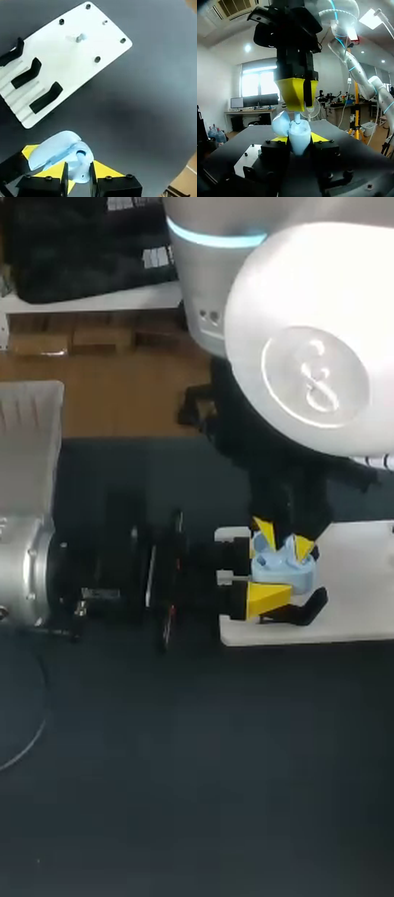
Question: Estimate, in the real 3D scene, the distance from the spot at pixel (106,20) to the case at (67,154). I need it in centimeters. A rough figure will do.
Answer: 32

Question: Of the spot at pixel (106,20) and the case at (67,154), which sits deeper in the scene?
Answer: spot at pixel (106,20)

Question: What's the camera's distance to the spot at pixel (152,69) (centimeters)? A rough figure will do.
Answer: 35

Question: Camera-to-spot at pixel (124,36) range (centimeters)? A rough figure will do.
Answer: 34

Question: Which has more distance from the camera: the spot at pixel (173,9) or the spot at pixel (89,90)?
Answer: spot at pixel (173,9)

Question: Need to know how much deeper the spot at pixel (193,195) is than the spot at pixel (50,133). I need it in centimeters. A rough figure will do.
Answer: 86

